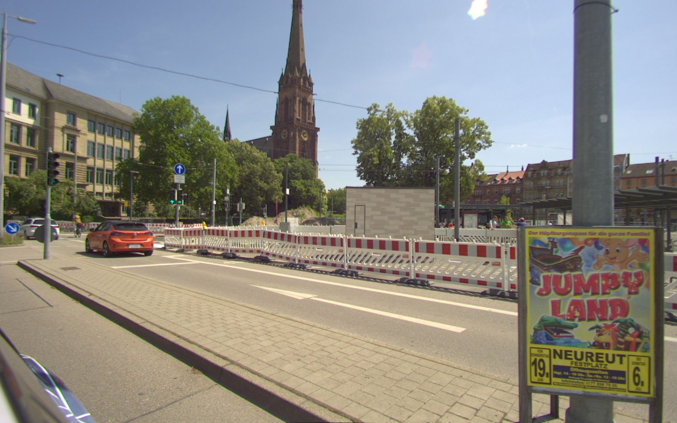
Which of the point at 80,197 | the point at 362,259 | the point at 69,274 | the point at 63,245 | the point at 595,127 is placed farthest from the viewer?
the point at 80,197

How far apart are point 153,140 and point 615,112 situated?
207 ft

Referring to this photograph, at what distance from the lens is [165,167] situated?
2170 inches

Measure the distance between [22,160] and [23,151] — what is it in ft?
4.67

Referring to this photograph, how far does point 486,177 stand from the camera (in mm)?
54631

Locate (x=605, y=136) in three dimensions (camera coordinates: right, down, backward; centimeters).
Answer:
(146, -38, -188)

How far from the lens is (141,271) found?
983 cm

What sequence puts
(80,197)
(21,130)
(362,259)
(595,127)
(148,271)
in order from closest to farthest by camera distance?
(595,127) → (148,271) → (362,259) → (80,197) → (21,130)

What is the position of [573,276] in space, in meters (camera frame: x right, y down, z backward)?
(7.56, 2.04, -11.08)

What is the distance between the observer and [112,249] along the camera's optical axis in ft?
43.1

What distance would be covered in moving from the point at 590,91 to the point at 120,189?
210 ft

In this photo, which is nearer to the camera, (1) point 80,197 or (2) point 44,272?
(2) point 44,272

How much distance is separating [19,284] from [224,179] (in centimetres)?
5075

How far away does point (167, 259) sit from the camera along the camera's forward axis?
13709mm

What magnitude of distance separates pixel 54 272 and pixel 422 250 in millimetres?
9050

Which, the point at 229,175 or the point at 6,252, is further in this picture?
the point at 229,175

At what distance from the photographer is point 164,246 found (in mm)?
18456

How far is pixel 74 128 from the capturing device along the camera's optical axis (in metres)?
58.3

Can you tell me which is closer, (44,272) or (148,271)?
(44,272)

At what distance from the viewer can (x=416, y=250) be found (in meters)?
8.63

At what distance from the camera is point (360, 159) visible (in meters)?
53.2

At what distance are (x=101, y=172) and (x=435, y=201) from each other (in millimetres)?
67578

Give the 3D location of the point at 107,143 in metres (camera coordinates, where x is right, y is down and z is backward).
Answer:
(-41.42, -11.91, -64.56)
